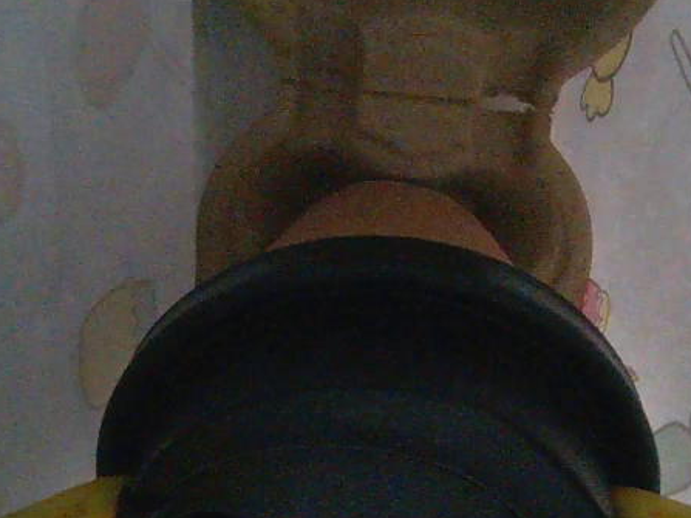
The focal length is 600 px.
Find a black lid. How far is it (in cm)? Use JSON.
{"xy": [374, 436], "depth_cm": 6.7}
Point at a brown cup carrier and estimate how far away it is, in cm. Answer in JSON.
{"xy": [396, 39], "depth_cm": 14.3}
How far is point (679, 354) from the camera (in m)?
0.13
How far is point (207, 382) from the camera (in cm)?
7.6
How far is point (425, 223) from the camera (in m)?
0.13
